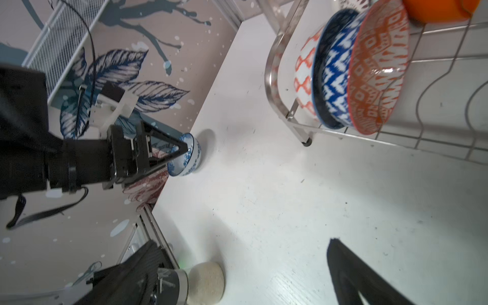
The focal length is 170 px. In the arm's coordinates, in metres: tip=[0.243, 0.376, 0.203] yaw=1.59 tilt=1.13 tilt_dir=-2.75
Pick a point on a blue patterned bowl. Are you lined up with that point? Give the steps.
Blue patterned bowl: at (332, 76)
Going straight down, the gripper lands at: (331, 253)
Gap right in the picture ≈ 0.069 m
Gap up in the picture ≈ 0.130 m
Picture right, in the arm's axes = (cos(yaw), sin(yaw)) = (cos(1.59), sin(1.59)) = (-0.019, 1.000)
Picture up, in the arm's axes = (-sin(yaw), cos(yaw)) = (-1.000, -0.019)
Move = gap right × picture right + gap up × picture up = 0.069 × (-0.019, 1.000) + 0.130 × (-1.000, -0.019) = (-0.131, 0.067) m
New position = tip + move = (0.243, 0.376) + (-0.131, 0.067) = (0.112, 0.443) m
Length of the move = √((-0.131)² + 0.067²) = 0.147 m
Lined up (within 0.02 m)? 0.147 ≥ 0.02, so no
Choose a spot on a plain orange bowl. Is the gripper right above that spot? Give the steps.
Plain orange bowl: at (439, 10)
Going straight down, the gripper lands at: (331, 253)
Gap right in the picture ≈ 0.170 m
Gap up in the picture ≈ 0.188 m
Picture right, in the arm's axes = (cos(yaw), sin(yaw)) = (cos(1.59), sin(1.59)) = (-0.019, 1.000)
Picture up, in the arm's axes = (-sin(yaw), cos(yaw)) = (-1.000, -0.019)
Move = gap right × picture right + gap up × picture up = 0.170 × (-0.019, 1.000) + 0.188 × (-1.000, -0.019) = (-0.191, 0.166) m
New position = tip + move = (0.243, 0.376) + (-0.191, 0.166) = (0.052, 0.542) m
Length of the move = √((-0.191)² + 0.166²) = 0.253 m
Lined up (within 0.02 m)? 0.253 ≥ 0.02, so no
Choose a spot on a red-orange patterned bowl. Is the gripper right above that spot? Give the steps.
Red-orange patterned bowl: at (378, 69)
Going straight down, the gripper lands at: (331, 253)
Gap right in the picture ≈ 0.116 m
Gap up in the picture ≈ 0.181 m
Picture right, in the arm's axes = (cos(yaw), sin(yaw)) = (cos(1.59), sin(1.59)) = (-0.019, 1.000)
Picture up, in the arm's axes = (-sin(yaw), cos(yaw)) = (-1.000, -0.019)
Move = gap right × picture right + gap up × picture up = 0.116 × (-0.019, 1.000) + 0.181 × (-1.000, -0.019) = (-0.183, 0.113) m
New position = tip + move = (0.243, 0.376) + (-0.183, 0.113) = (0.060, 0.489) m
Length of the move = √((-0.183)² + 0.113²) = 0.215 m
Lined up (within 0.02 m)? 0.215 ≥ 0.02, so no
